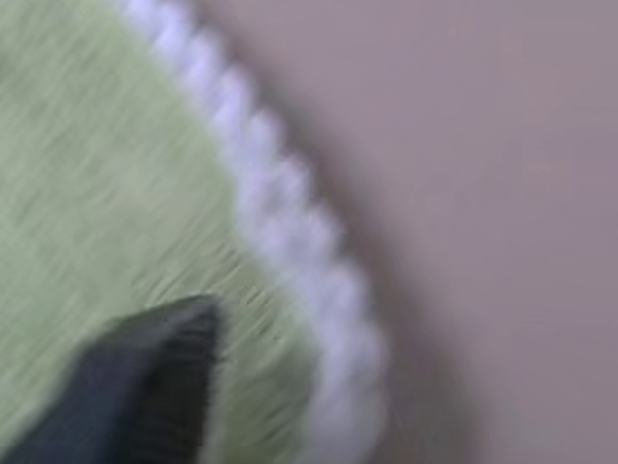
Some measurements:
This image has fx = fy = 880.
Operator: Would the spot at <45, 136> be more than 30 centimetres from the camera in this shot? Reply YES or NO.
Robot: NO.
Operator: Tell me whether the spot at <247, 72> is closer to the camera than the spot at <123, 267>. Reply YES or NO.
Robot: NO.
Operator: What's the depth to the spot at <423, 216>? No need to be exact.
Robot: Close to 14 centimetres.
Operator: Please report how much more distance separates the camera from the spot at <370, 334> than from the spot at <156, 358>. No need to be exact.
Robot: by 4 centimetres
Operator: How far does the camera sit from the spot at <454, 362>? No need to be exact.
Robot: Somewhere near 13 centimetres.
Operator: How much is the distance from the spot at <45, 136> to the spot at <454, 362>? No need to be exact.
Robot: About 7 centimetres apart.
